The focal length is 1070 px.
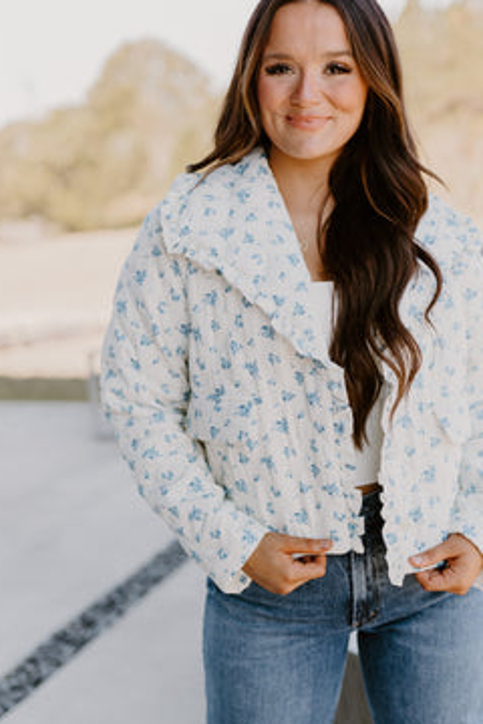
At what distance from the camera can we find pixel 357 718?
190cm

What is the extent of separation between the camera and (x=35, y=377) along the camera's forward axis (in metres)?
8.13

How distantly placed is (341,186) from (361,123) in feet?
0.25

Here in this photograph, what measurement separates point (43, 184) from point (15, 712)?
105 feet

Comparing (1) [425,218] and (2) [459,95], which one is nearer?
(1) [425,218]

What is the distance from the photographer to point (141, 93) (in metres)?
39.0

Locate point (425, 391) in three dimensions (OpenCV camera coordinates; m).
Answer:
(0.20, 0.03, 1.16)

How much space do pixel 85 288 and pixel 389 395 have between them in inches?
538

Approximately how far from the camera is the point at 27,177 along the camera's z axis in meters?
33.4

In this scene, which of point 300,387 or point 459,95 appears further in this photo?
point 459,95

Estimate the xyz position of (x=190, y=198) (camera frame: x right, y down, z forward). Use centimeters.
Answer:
(-6, -18, 119)

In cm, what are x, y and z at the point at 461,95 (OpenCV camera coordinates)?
(636, -768, 3102)

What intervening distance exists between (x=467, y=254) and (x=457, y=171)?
2931cm

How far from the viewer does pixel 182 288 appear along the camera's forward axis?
46.0 inches

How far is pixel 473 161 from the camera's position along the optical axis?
29825mm

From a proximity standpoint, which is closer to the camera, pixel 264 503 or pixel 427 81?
pixel 264 503

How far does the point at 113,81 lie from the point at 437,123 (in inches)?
559

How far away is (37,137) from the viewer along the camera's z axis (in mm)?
35026

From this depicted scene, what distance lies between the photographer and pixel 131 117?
35972mm

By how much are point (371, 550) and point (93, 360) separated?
170 inches

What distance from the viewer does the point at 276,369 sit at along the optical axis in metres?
1.13
